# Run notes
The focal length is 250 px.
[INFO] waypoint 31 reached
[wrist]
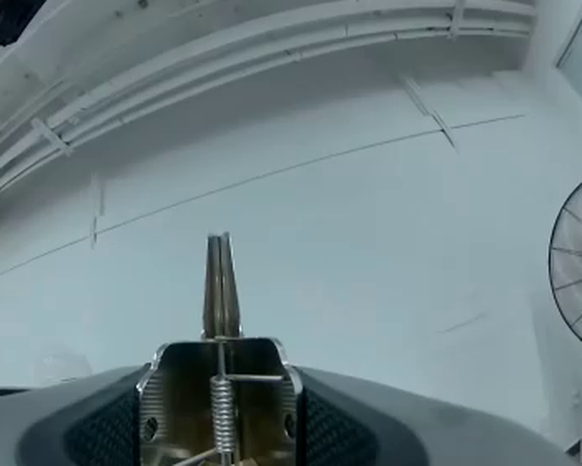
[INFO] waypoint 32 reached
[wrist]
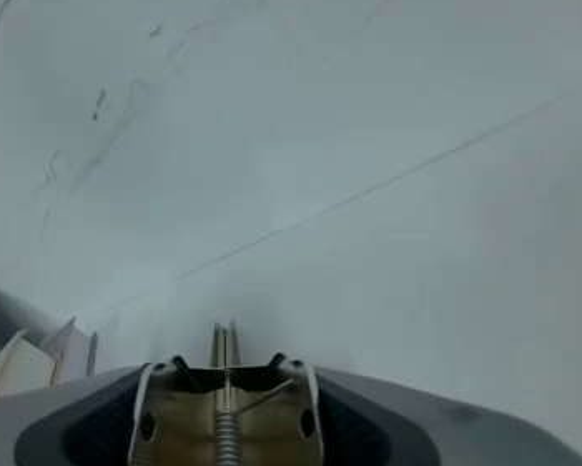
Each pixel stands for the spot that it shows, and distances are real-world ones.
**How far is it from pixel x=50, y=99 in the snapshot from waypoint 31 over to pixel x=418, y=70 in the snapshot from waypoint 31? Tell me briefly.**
Around 3.03 metres.

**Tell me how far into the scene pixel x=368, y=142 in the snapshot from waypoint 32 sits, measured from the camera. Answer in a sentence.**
It's about 0.18 metres away.

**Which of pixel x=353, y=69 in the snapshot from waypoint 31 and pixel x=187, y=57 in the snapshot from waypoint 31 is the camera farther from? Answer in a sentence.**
Pixel x=353, y=69 in the snapshot from waypoint 31 is more distant.

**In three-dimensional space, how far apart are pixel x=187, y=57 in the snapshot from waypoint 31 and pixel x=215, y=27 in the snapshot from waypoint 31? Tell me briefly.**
Around 0.96 metres, point to point.

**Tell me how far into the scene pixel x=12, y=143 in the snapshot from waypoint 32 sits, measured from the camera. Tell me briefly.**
Maybe 0.13 metres.

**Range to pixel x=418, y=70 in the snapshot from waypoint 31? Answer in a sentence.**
It's 1.74 metres away.

